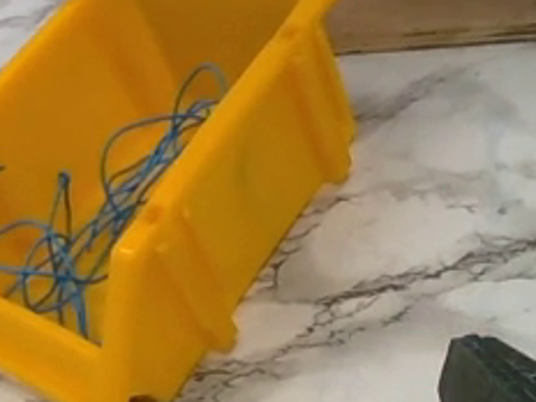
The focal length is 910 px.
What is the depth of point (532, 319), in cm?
31.0
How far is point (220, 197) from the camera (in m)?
0.315
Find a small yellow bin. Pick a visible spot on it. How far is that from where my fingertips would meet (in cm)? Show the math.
Where the fingertips would meet: pixel (188, 363), depth ≈ 14.9 cm
Small yellow bin: pixel (109, 63), depth ≈ 40.3 cm
Forward = object depth - fingertip depth = 40.3 - 14.9 = 25.4 cm
Right of the fingertips ≈ -4.5 cm
Down from the fingertips ≈ -9.9 cm
Straight-line distance = sqrt(forward^2 + right^2 + down^2) = sqrt(25.4^2 + (-4.5)^2 + (-9.9)^2) = 27.6 cm
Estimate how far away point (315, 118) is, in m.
0.344
